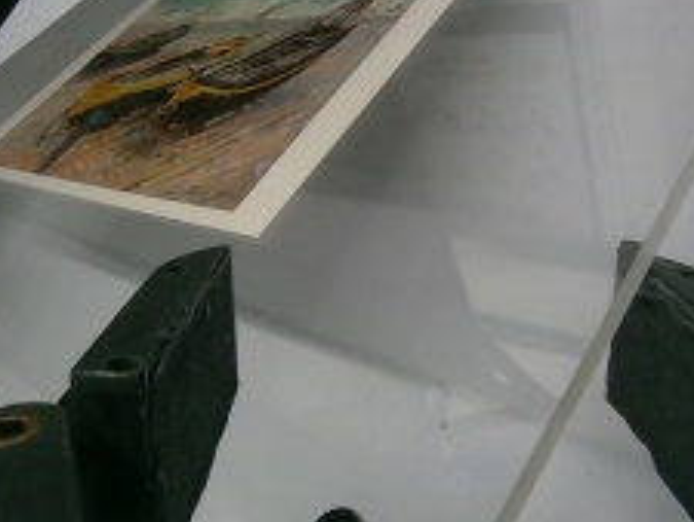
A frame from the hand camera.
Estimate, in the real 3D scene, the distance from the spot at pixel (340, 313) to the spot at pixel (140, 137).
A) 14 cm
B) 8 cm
B
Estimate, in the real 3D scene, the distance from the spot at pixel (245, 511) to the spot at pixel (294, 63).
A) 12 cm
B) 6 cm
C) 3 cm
A
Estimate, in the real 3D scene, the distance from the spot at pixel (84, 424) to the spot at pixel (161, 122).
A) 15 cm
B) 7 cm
A
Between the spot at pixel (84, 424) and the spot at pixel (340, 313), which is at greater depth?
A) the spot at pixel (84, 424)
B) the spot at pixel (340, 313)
B
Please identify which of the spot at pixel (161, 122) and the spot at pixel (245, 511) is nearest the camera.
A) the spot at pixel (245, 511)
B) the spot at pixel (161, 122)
A
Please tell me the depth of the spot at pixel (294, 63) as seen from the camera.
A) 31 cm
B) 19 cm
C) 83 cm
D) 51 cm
B
